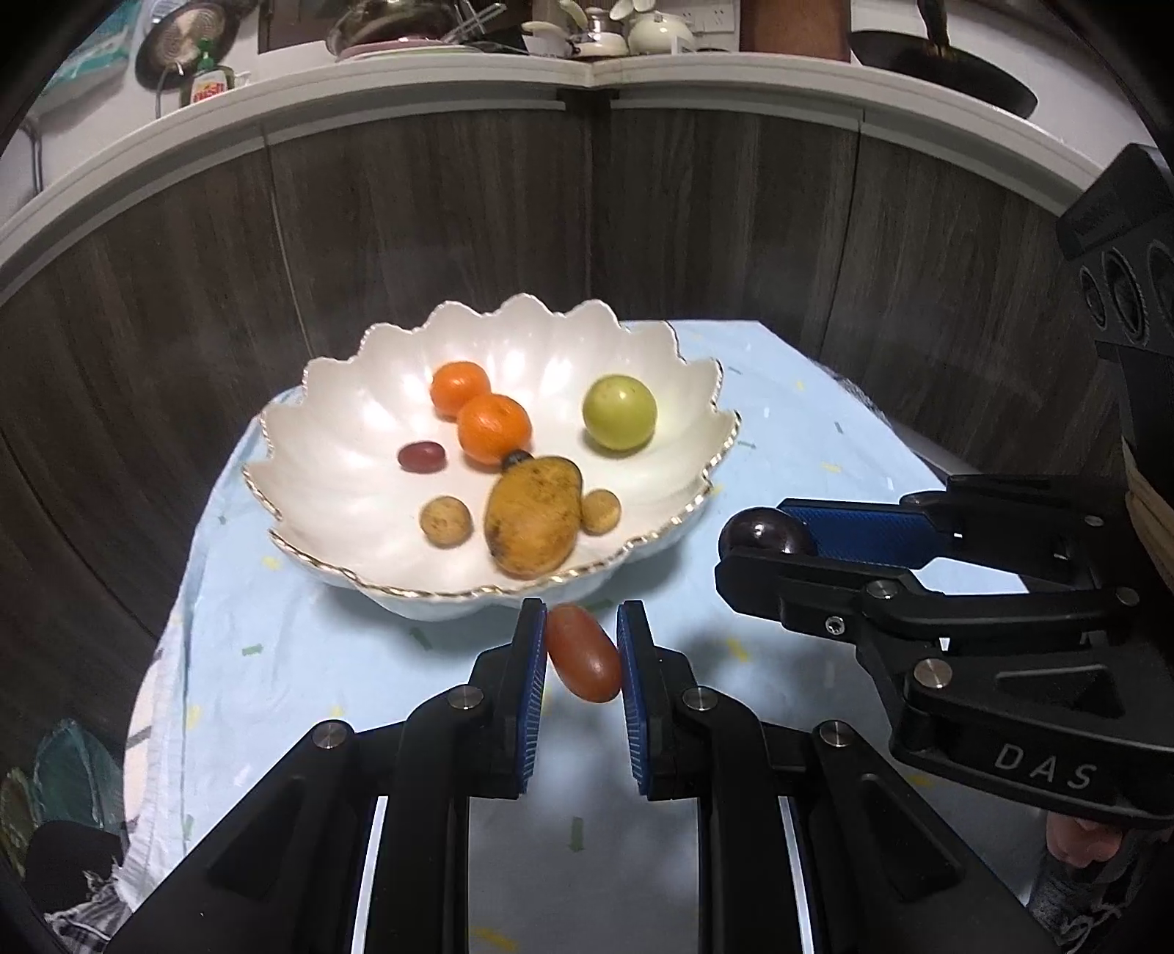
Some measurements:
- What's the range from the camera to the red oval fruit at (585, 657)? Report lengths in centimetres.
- It's about 10.8 centimetres away.
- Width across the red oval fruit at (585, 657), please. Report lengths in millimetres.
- roughly 16 millimetres
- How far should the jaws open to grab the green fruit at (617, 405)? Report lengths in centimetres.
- It's about 4.6 centimetres across.
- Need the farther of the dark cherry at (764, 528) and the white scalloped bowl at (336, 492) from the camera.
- The white scalloped bowl, I'd say.
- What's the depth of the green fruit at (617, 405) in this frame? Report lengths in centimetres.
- Its depth is about 26.8 centimetres.
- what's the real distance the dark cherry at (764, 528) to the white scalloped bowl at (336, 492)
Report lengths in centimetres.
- Best guess: 24.3 centimetres.
